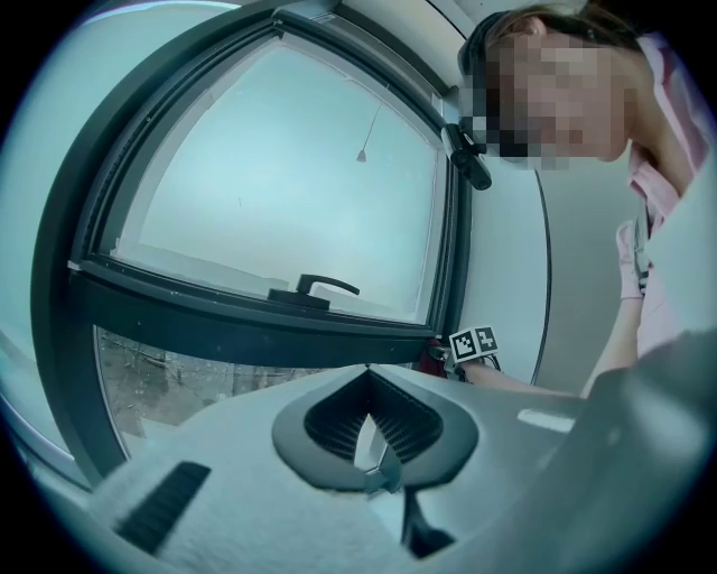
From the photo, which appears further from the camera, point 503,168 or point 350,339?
point 503,168

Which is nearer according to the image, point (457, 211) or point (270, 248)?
point (270, 248)

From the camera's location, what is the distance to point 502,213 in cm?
45.2

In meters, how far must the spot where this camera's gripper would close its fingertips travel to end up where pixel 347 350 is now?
0.237

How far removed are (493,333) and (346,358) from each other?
0.321 m

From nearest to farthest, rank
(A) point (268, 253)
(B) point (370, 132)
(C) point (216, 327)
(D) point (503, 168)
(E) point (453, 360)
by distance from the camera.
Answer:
(C) point (216, 327), (A) point (268, 253), (E) point (453, 360), (B) point (370, 132), (D) point (503, 168)

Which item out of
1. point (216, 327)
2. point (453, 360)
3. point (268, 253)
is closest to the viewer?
point (216, 327)

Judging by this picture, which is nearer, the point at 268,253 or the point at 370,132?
the point at 268,253

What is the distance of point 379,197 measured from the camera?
0.437 m

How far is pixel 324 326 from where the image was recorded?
0.968 ft

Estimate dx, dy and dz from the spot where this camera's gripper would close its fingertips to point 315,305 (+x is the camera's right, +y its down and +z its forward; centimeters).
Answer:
(-9.7, -1.3, 20.5)

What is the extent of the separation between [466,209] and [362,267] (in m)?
0.448

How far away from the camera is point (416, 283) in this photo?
0.541 meters

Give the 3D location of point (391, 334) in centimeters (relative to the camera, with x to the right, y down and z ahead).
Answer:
(6.9, 11.8, 38.6)

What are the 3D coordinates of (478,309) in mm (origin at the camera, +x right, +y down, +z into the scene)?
(364, 79, 465)

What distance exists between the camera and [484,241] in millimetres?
492

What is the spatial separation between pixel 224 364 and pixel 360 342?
0.258m

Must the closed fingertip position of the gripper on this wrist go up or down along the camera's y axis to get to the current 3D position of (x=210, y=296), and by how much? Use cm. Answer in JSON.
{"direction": "up", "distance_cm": 3.6}

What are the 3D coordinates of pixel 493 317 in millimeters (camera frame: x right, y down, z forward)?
(387, 98, 423)

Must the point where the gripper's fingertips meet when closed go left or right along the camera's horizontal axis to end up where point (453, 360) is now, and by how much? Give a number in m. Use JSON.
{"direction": "right", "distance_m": 0.200}

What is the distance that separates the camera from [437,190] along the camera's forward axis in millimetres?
571

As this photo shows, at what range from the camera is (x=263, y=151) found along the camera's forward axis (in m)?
0.269

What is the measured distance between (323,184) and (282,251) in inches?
7.07

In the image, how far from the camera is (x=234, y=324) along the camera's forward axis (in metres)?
0.216

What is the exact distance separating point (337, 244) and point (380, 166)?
280mm

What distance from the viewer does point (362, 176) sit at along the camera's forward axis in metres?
0.402

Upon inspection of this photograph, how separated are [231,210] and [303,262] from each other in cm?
17.3
